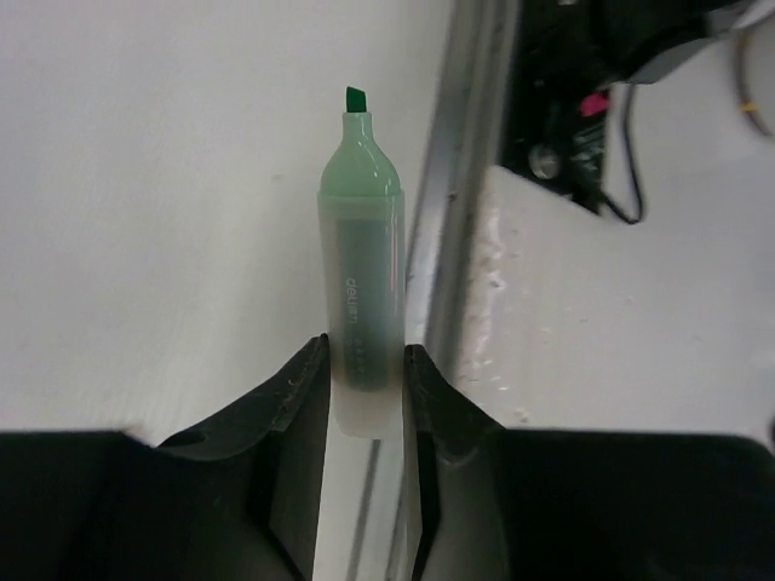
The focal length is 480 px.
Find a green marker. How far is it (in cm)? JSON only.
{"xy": [359, 196], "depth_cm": 12.0}
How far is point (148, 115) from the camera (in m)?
0.239
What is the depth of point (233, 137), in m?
0.258
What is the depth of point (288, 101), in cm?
27.7
